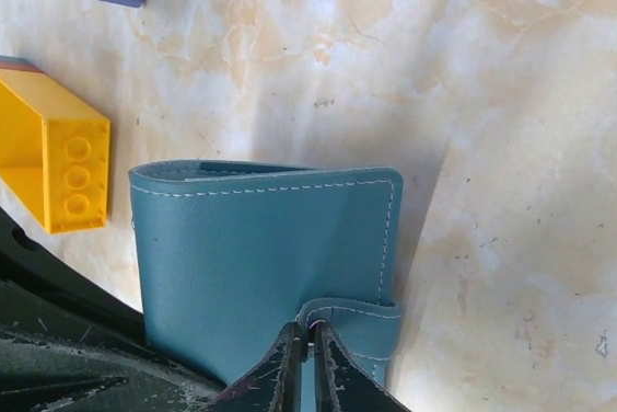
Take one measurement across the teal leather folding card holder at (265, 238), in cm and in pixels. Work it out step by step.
Physical size ≈ 7.6 cm
Edge pixels: (139, 270), (391, 274)
Size in the image = √((391 − 139)² + (274 − 270)²) = 252 px
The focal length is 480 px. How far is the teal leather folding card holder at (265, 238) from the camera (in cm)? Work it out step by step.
Distance = focal length × physical size / size in the image = 480 × 7.6 / 252 = 14.5 cm
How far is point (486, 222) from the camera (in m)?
0.14
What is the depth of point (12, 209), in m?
0.40
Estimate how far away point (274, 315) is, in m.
0.15
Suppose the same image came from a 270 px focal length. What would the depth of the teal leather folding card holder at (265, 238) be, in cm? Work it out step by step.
Distance = focal length × physical size / size in the image = 270 × 7.6 / 252 = 8.1 cm
